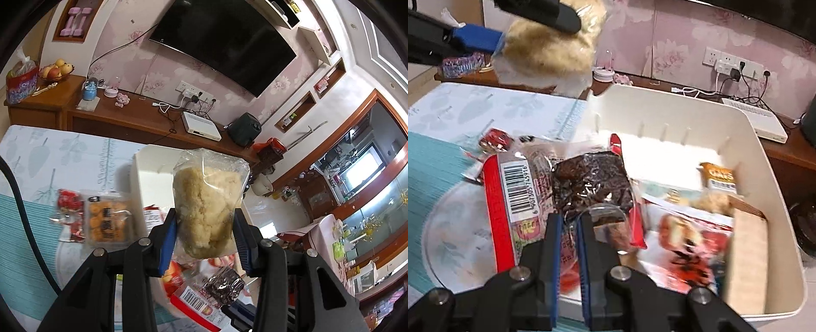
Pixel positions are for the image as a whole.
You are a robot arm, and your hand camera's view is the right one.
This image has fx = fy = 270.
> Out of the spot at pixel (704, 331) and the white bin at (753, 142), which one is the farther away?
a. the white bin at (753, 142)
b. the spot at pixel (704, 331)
a
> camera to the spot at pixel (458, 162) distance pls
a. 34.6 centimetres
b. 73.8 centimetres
a
